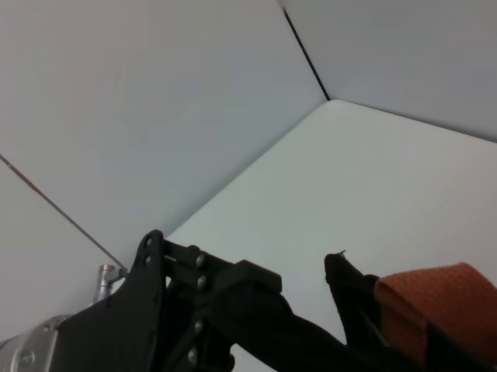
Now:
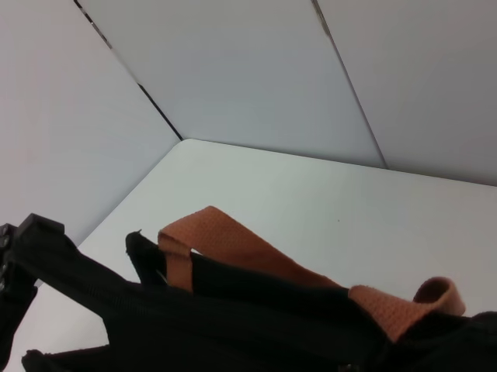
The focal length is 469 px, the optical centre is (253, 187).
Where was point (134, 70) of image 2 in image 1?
[293, 21]
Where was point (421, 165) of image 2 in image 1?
out of view
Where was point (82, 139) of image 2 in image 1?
[228, 92]
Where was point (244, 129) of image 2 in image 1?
[414, 104]
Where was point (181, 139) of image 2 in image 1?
[328, 98]
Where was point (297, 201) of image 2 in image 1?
[481, 205]
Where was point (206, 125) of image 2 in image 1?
[364, 91]
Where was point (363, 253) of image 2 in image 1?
out of view
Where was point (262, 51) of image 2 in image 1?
[480, 15]
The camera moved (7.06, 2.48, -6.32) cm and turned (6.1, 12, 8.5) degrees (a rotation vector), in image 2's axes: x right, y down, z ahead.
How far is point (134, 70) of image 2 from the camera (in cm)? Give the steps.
Match in image 1: (293, 21)
Lens distortion: small
Corrected for the turn = (293, 21) rotated by (-6.1, -12, -8.5) degrees = (174, 77)
Parallax in x = 174 - 134 = 40 px
Pixels from centre = 174 - 253 = -79 px
Depth = (focal length * move right - pixels from centre * move ahead) / parallax = (469 * 7.06 - (-79) * (-6.32)) / 40 = (3311.14 - 499.28) / 40 = 2811.86 / 40 = 70.3 cm
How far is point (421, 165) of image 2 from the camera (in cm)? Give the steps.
Match in image 1: out of view, so can't triangulate
Depth by eye: about 48.9 cm
